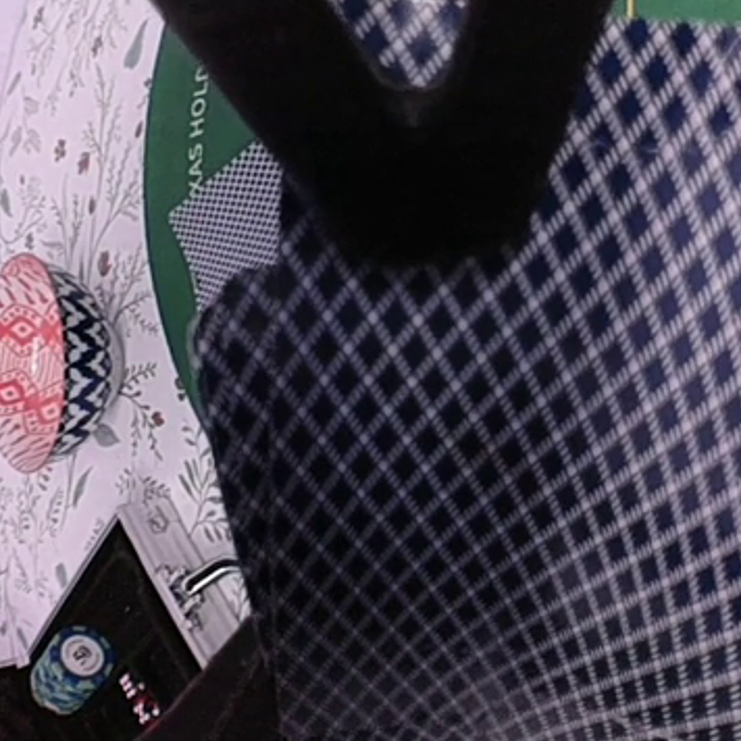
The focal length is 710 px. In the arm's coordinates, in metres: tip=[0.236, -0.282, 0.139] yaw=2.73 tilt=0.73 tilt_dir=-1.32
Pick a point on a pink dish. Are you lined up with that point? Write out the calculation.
Pink dish: at (46, 361)
Going straight down, the gripper lands at: (477, 628)
Gap right in the image: about -0.359 m
Gap up in the image: about 0.029 m
Image right, in the arm's axes = (cos(yaw), sin(yaw)) = (cos(2.73), sin(2.73)) = (-0.916, 0.400)
Image up, in the arm's axes = (-sin(yaw), cos(yaw)) = (-0.400, -0.916)
Move = gap right * image right + gap up * image up = -0.359 * (-0.916, 0.400) + 0.029 * (-0.400, -0.916) = (0.317, -0.170) m
Goal = tip + move = (0.236, -0.282) + (0.317, -0.170) = (0.553, -0.452) m
Length of the move = sqrt(0.317^2 + (-0.170)^2) = 0.360 m
Lined up (within 0.02 m)? 0.360 >= 0.02, so no
